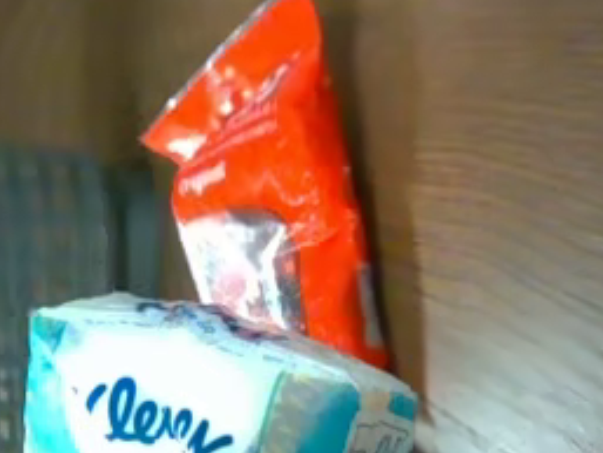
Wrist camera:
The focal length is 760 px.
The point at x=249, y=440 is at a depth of 8.0 cm.
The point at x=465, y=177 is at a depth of 23.6 cm.
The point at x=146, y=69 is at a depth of 61.3 cm.
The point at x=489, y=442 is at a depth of 22.6 cm.
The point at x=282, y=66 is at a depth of 27.9 cm.
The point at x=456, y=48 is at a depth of 24.1 cm.
